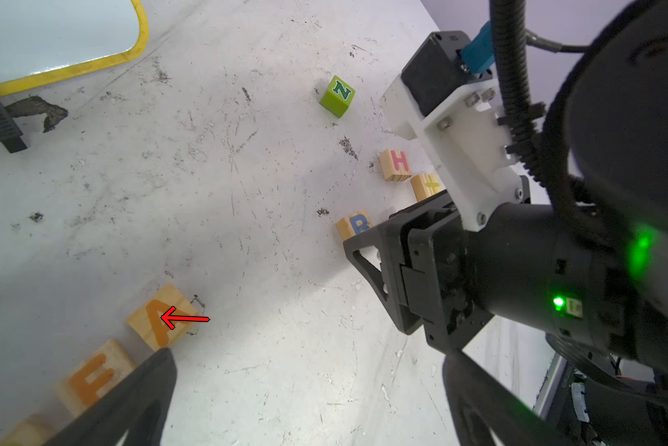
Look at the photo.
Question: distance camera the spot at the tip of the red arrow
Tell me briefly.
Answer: Around 16.5 cm.

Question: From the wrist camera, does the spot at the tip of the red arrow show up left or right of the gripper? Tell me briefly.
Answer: left

